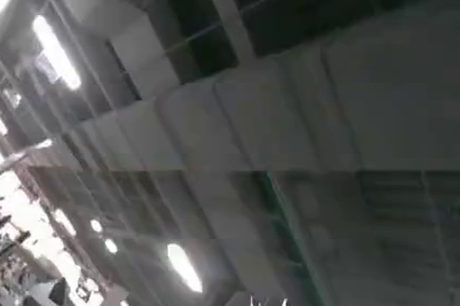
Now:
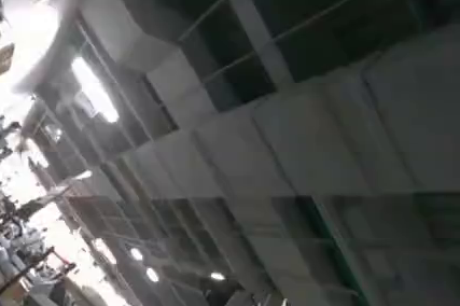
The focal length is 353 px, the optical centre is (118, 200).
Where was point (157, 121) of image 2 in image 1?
[120, 90]
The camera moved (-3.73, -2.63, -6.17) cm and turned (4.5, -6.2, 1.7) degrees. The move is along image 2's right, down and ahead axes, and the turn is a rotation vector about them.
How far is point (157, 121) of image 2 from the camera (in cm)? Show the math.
In image 1: (120, 90)
Lens distortion: small
Without the rotation = (120, 90) rotated by (-4.5, 6.2, -1.7) degrees = (155, 119)
Parallax in x = 155 − 157 = -2 px, too small to triangulate
Depth ≈ 522.1 cm
